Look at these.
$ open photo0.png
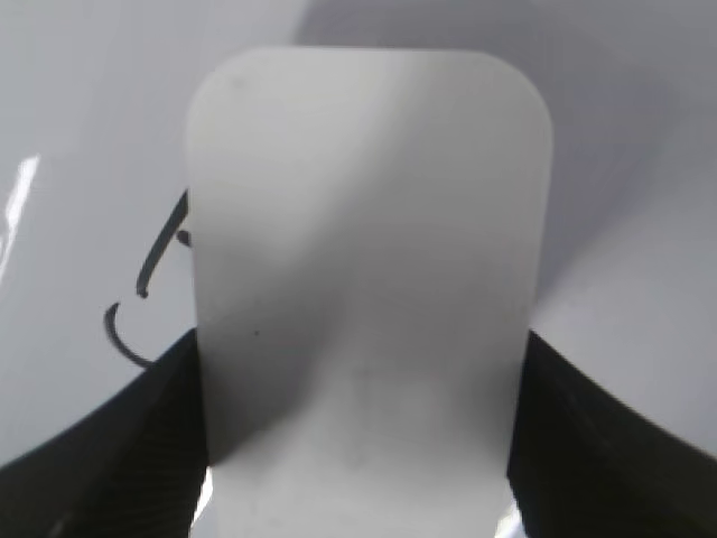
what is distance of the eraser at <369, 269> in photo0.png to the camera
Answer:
About 9.6cm.
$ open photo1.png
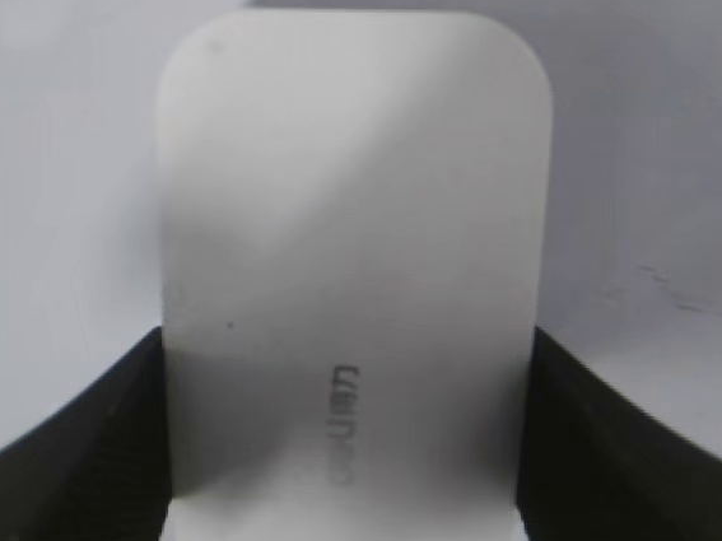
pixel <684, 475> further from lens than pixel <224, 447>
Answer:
No.
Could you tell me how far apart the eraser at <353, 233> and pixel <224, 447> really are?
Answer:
About 4.2cm.
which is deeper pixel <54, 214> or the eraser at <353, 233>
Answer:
Pixel <54, 214>.
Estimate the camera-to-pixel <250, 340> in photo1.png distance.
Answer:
About 9.8cm.
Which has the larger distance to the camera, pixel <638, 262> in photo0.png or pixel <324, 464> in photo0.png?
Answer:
Pixel <638, 262> in photo0.png.
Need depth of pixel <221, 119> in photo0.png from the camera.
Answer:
About 9.0cm.
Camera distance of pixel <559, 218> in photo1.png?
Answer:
About 13.0cm.
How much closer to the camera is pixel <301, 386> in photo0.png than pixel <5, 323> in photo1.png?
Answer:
5.4cm.
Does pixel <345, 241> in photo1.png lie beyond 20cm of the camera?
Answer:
No.
